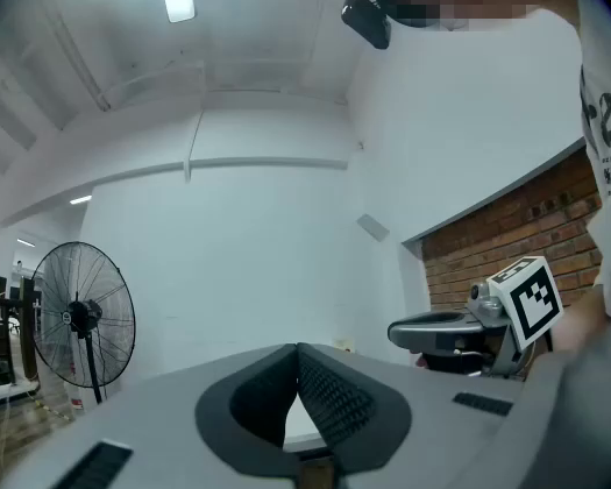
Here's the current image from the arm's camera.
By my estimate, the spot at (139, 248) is 94.6 cm from the camera.
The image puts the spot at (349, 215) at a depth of 131.6 cm.
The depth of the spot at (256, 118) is 140.8 cm.
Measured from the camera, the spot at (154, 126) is 121.9 cm away.
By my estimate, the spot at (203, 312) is 91.8 cm from the camera.
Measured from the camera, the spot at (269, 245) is 112.6 cm away.
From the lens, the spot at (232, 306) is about 96.4 cm away.
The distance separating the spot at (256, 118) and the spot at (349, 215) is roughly 122.3 cm.
